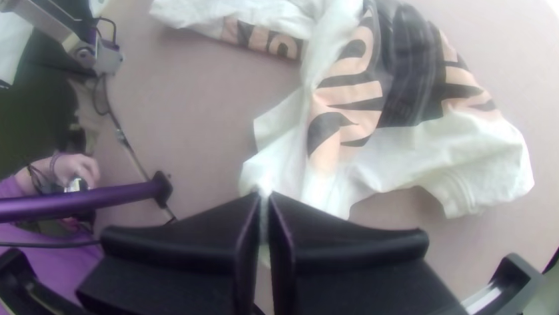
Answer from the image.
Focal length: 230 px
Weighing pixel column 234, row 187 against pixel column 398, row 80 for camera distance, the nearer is pixel column 398, row 80.
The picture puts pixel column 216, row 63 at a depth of 12 inches.
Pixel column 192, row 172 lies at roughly 13 inches from the camera.
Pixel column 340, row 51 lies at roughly 7 inches from the camera.
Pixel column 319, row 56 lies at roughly 7 inches from the camera.
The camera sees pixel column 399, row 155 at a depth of 8 inches.
